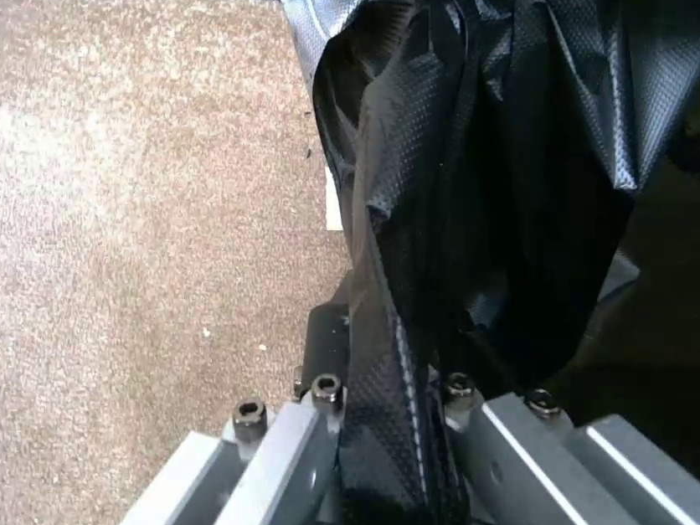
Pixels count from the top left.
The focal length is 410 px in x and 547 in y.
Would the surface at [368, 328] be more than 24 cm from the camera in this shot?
no

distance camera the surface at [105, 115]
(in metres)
Approximately 0.390 m.

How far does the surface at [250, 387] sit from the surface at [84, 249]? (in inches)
Approximately 6.9 in.

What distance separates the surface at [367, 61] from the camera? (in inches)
I'd estimate 5.3 in.

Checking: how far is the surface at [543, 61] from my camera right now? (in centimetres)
About 11.4 cm.

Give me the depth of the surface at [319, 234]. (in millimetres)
The camera is 376 mm from the surface at [319, 234].

